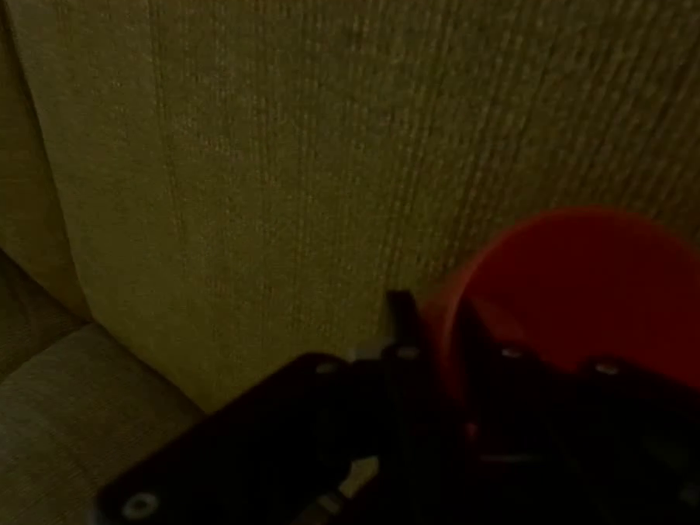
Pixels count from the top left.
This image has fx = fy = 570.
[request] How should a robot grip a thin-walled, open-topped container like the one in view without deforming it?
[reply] Pinch its rim gently, using only enough force to keep it from slipping.
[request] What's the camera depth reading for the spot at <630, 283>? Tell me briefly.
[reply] Depth: 17.1 cm.
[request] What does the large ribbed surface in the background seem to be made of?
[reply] It seems to be made of woven upholstery fabric.
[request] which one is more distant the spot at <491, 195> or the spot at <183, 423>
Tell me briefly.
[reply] the spot at <183, 423>
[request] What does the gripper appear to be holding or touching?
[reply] The rim of a red cup
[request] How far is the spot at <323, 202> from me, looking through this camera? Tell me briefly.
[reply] Looks like 24.2 cm.
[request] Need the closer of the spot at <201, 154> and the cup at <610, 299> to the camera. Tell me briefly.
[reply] The closer one is the cup at <610, 299>.
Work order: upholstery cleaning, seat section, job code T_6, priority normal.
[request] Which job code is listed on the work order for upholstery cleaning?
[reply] The job code listed is T_6.
